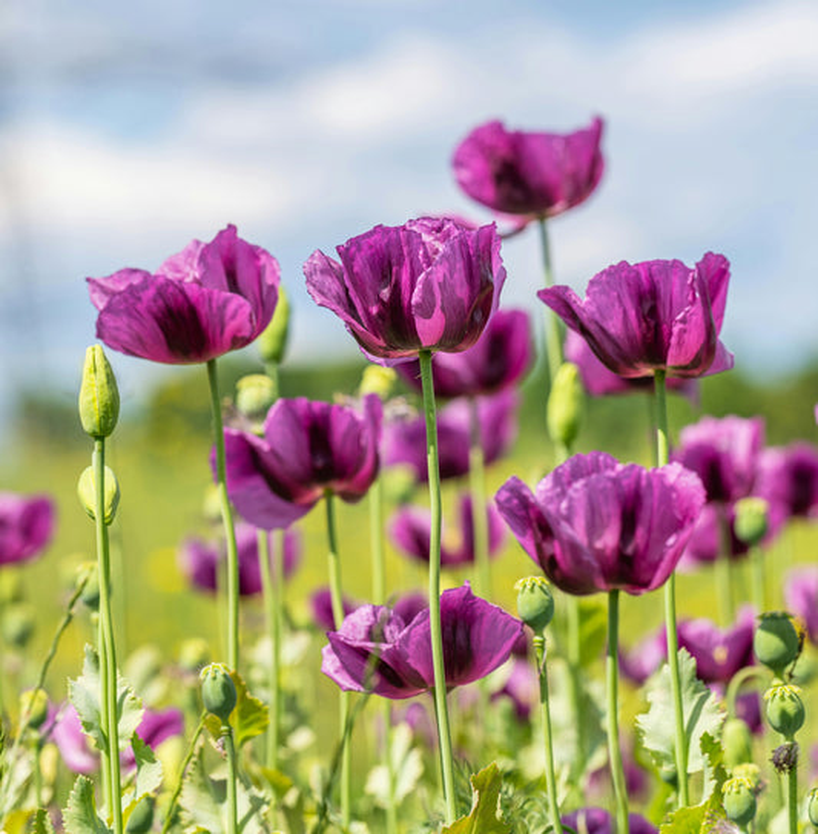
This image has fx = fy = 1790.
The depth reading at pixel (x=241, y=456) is 87 centimeters.
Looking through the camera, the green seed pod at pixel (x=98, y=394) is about 71 centimeters away.
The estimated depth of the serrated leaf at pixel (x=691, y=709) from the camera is 78 centimeters.
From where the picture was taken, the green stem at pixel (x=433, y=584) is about 68 centimeters away.
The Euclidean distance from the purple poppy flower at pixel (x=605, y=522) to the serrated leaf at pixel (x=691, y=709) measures 11 centimeters.
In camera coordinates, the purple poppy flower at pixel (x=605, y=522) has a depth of 73 centimeters.
